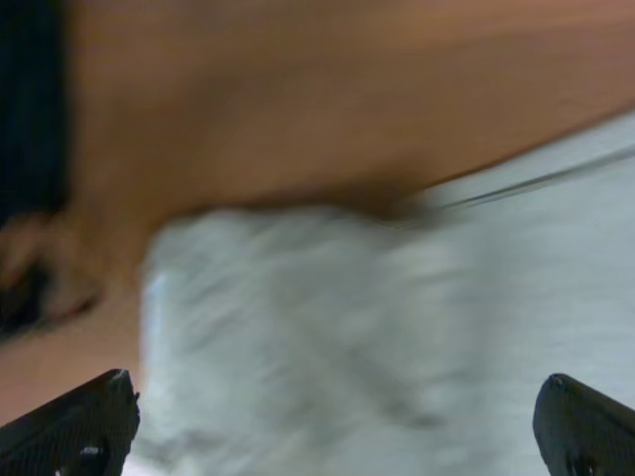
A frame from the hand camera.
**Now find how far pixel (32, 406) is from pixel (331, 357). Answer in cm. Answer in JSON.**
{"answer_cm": 36.4}

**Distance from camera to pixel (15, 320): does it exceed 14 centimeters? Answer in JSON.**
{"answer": true}

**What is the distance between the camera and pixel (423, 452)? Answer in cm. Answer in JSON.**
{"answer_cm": 30.1}

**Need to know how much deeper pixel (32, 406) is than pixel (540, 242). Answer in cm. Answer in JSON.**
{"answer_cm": 20.8}

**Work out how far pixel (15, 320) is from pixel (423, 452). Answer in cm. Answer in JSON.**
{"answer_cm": 31.5}

